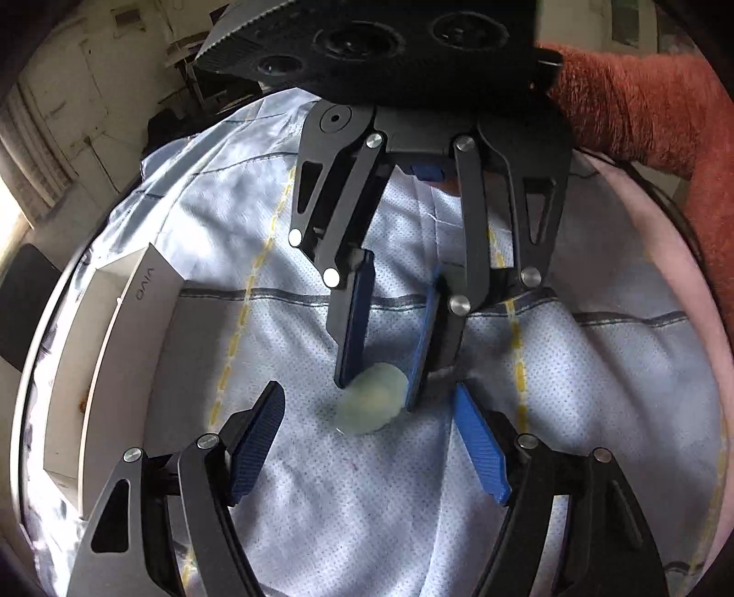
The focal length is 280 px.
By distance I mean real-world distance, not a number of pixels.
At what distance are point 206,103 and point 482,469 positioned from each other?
1.865 metres

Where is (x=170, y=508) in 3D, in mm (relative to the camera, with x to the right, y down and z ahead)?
(-110, 109, 99)

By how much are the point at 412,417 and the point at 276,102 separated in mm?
483

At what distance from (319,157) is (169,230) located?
0.196 m

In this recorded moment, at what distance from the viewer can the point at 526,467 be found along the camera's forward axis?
2.39 inches

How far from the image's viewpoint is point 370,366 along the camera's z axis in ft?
0.434

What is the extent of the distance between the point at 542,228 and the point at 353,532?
14.0 centimetres

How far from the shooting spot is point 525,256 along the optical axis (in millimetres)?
85

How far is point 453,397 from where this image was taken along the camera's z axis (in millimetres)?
116

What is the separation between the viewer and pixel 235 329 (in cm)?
15.4

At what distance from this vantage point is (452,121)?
0.292 ft

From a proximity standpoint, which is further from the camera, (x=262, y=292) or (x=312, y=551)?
(x=262, y=292)

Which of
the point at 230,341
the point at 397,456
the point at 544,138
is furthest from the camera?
the point at 230,341

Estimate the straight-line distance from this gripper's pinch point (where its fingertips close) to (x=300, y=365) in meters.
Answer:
0.035

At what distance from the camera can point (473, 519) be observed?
8.5 cm

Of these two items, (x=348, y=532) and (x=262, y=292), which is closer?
(x=348, y=532)

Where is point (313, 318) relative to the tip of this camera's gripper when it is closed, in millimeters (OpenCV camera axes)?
(-30, -32, 22)

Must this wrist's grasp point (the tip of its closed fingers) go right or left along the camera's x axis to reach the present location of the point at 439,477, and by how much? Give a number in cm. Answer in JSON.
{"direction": "right", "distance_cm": 3.0}

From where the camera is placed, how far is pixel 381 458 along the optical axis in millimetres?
110

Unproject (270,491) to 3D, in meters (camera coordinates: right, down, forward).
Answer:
(-0.045, 0.082, 0.106)

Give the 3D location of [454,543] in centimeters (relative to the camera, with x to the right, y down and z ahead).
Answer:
(3.4, 9.0, 7.9)

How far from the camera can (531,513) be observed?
0.045 m

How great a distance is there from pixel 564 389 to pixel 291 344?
0.436 ft

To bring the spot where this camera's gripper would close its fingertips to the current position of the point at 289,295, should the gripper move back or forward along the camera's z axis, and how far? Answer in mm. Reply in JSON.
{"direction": "forward", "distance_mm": 31}

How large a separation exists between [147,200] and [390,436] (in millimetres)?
412

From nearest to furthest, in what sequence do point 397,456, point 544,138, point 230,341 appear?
point 544,138 → point 397,456 → point 230,341

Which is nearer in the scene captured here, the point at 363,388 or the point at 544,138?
the point at 544,138
